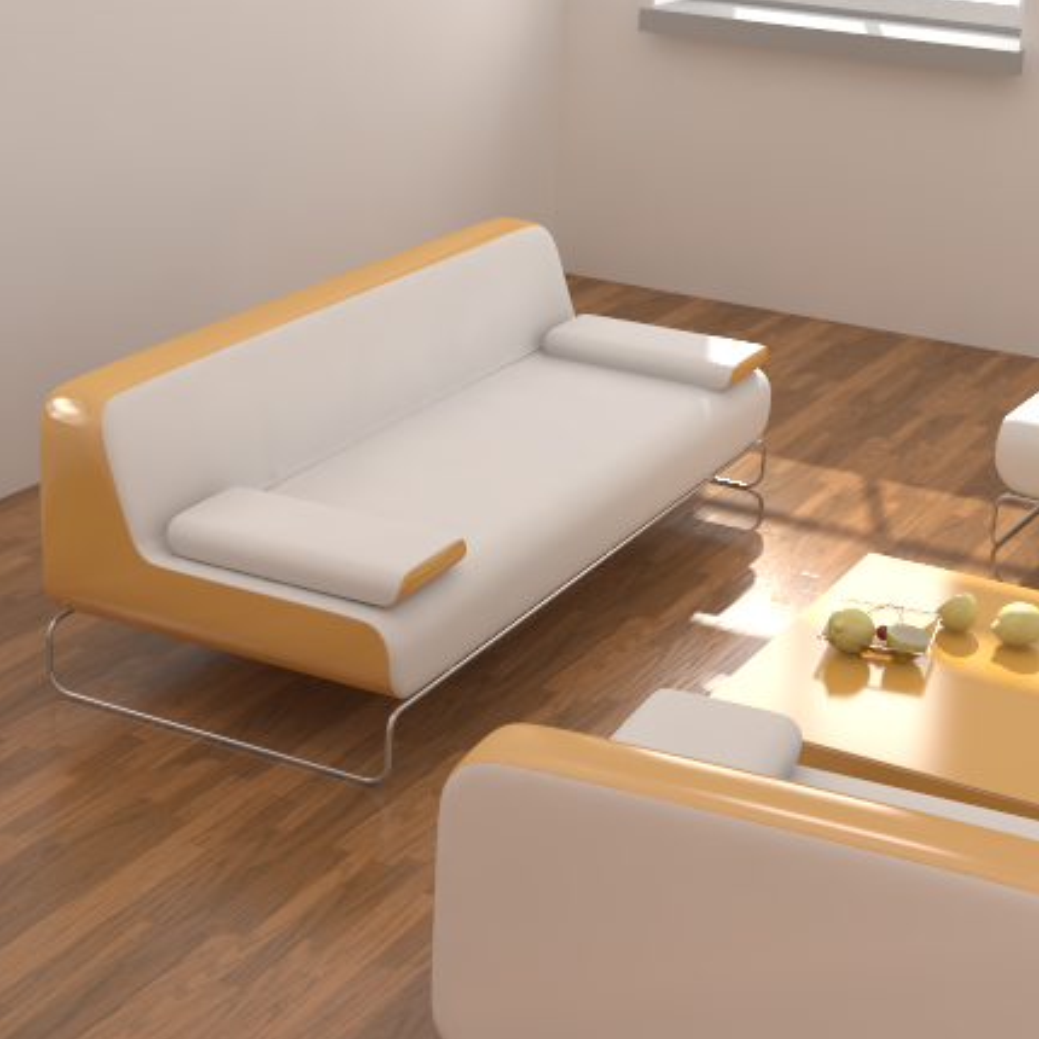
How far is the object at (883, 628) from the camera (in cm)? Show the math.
Edges: (822, 624), (937, 634)
Physical span ≈ 24.1 cm
Span in the image = √((937 − 822)² + (634 − 624)²) = 115 px
Focal length ≈ 2140 px
Distance = focal length × physical span ÷ span in the image = 2140 × 24.1 ÷ 115 = 448.5 cm
